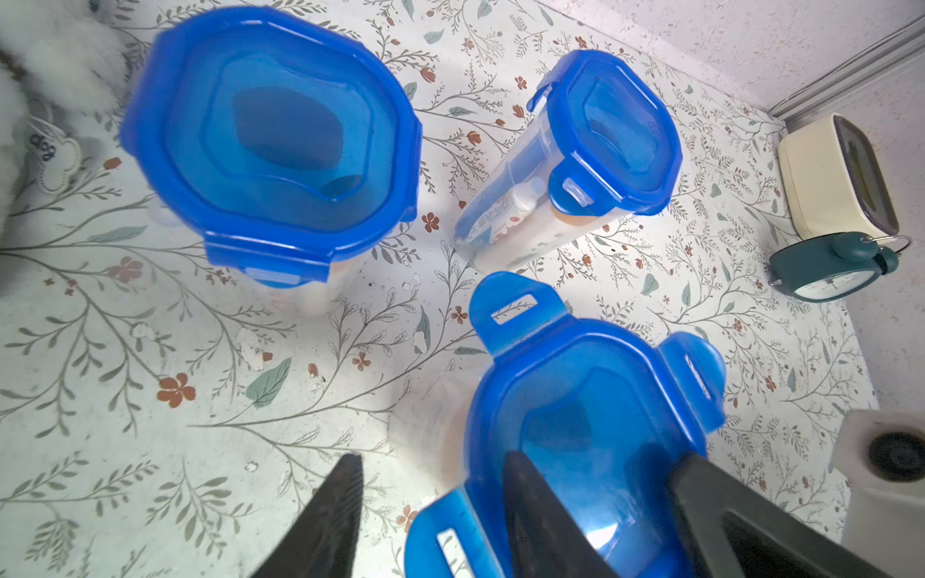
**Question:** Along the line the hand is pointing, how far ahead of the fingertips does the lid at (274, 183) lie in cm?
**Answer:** 4.3

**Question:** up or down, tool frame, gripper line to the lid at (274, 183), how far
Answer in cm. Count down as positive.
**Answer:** -6.9

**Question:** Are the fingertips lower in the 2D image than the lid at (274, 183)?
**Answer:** yes

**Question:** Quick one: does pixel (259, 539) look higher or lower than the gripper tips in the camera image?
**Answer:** lower

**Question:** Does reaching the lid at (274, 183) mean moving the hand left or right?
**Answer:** left

